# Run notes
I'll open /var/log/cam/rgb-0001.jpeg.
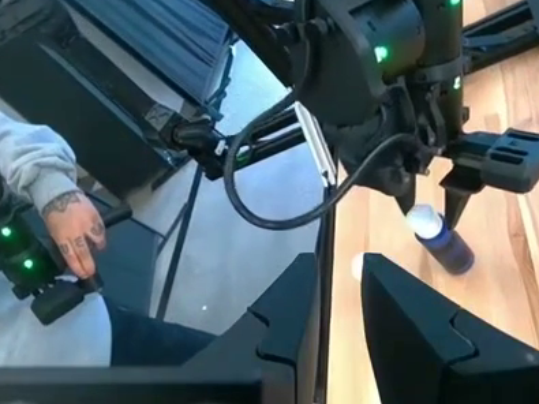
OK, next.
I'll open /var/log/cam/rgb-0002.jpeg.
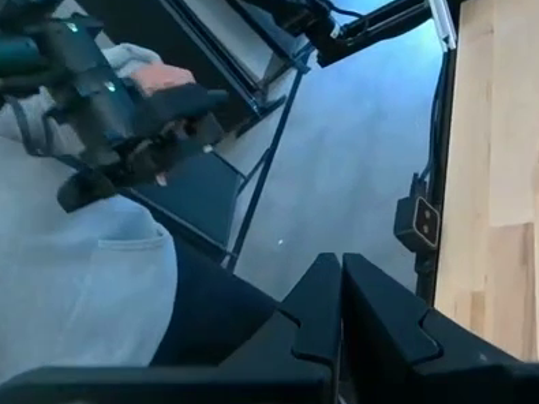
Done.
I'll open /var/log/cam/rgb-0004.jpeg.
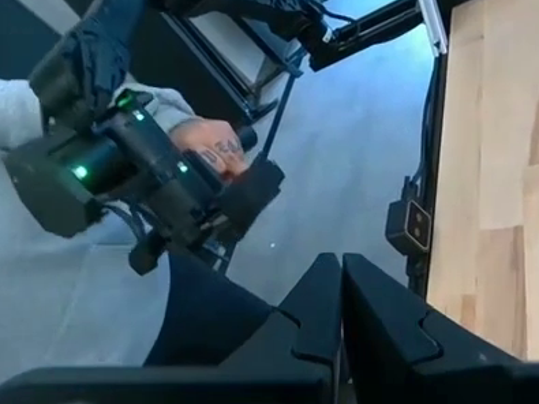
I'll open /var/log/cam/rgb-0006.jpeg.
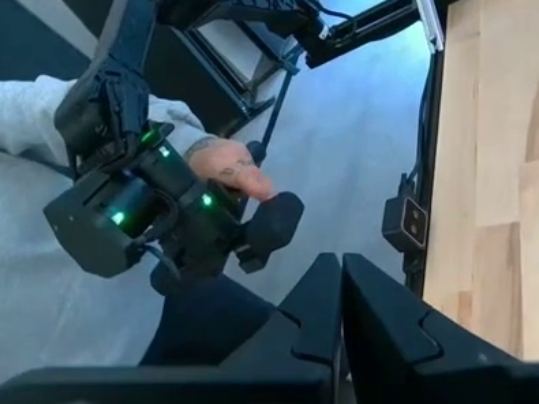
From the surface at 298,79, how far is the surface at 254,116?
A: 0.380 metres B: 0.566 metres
A
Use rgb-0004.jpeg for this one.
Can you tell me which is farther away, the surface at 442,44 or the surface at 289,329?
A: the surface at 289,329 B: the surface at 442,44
B
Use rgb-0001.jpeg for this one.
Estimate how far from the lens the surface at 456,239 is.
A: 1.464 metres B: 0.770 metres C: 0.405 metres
C
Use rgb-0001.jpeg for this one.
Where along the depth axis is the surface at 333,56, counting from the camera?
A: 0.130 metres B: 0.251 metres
B
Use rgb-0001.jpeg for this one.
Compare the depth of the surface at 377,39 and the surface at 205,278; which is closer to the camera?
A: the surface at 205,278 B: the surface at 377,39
B
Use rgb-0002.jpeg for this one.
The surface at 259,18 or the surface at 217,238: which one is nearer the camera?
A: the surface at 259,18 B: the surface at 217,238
B
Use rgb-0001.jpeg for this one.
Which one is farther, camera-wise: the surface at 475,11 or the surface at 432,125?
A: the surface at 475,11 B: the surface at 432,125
A
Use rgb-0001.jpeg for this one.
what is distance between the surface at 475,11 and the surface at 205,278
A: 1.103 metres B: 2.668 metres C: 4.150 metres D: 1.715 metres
D
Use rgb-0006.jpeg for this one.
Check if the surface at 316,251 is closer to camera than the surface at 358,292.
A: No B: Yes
A
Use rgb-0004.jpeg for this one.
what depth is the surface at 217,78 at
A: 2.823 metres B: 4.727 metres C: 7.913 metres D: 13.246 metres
A
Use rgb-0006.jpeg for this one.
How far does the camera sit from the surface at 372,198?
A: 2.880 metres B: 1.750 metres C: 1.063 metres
B
